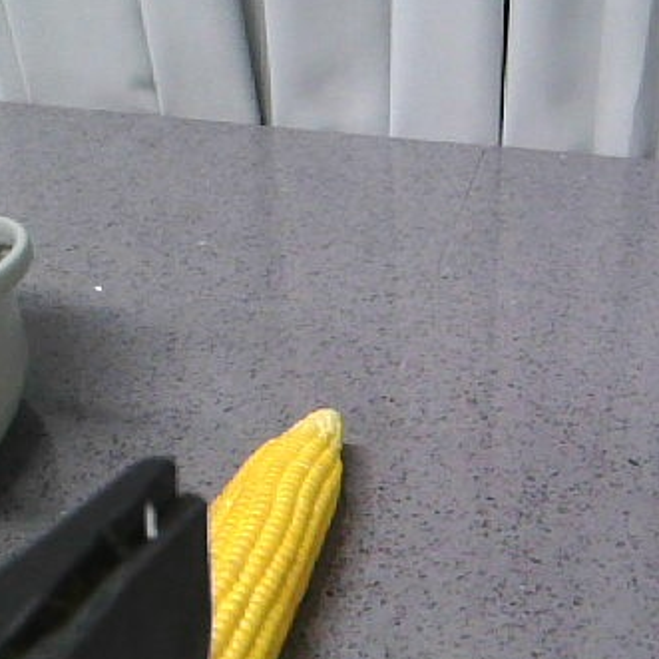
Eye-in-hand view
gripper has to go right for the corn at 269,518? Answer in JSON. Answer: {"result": false}
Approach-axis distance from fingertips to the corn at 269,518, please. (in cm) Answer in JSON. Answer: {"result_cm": 20.7}
